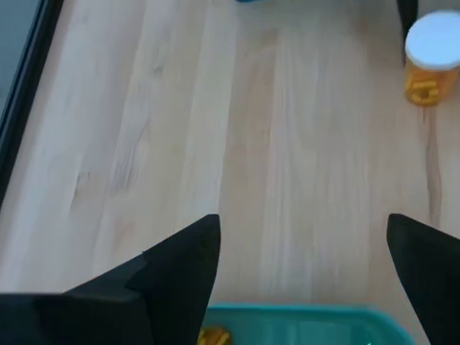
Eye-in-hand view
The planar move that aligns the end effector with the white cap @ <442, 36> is 0.105m right and 0.073m up.
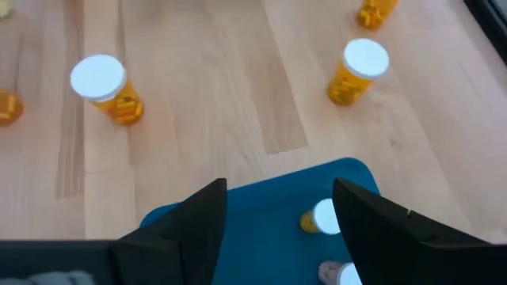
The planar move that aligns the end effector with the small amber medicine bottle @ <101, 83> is 0.144m left and 0.027m up.
